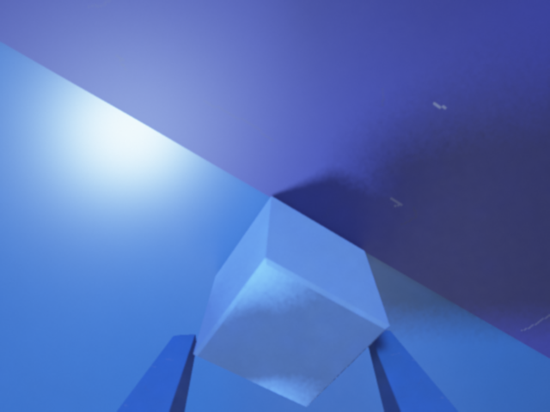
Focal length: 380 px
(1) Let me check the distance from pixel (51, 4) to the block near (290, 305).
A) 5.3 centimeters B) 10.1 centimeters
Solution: B
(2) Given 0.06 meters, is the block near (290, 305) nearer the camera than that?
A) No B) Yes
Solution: A
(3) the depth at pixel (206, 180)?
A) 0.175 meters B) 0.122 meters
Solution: B
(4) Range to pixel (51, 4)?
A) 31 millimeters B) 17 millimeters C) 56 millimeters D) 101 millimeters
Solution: D
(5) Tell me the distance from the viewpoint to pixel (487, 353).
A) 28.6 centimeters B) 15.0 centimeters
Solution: B
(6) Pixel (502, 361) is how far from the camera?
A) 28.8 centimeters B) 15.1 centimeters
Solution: B
